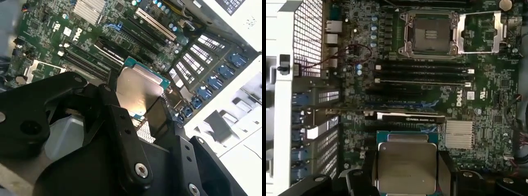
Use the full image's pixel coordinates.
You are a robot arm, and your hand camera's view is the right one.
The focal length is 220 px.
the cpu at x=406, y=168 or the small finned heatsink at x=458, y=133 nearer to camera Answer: The cpu, it seems.
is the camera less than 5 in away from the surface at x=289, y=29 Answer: No
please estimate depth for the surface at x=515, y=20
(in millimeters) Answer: Looks like 345 mm.
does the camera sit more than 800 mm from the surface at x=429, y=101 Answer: No
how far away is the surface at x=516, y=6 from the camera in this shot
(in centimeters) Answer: About 34.4 cm from the camera.
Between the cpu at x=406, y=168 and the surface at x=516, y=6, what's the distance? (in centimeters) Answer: About 32.7 cm apart.
